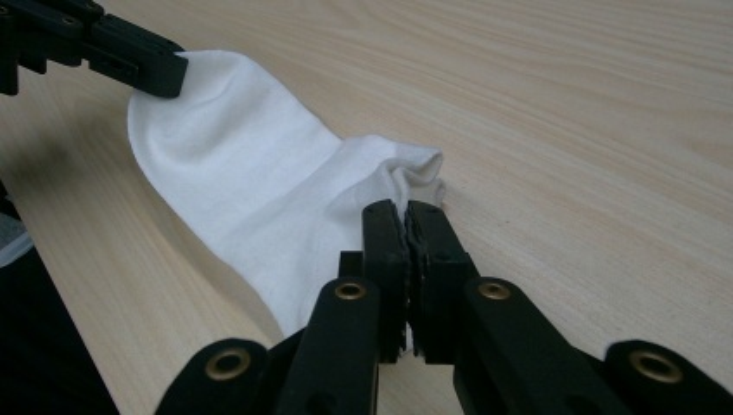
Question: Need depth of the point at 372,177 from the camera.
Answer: 0.146 m

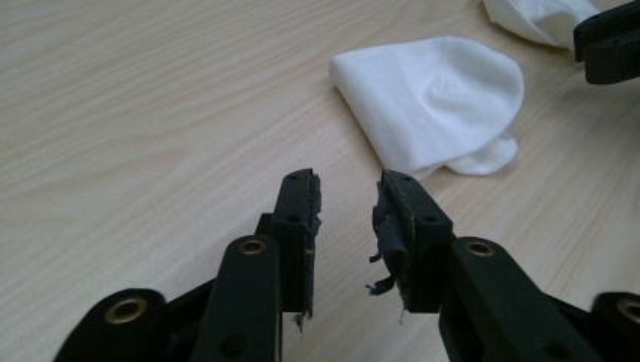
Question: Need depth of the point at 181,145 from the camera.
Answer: 0.164 m

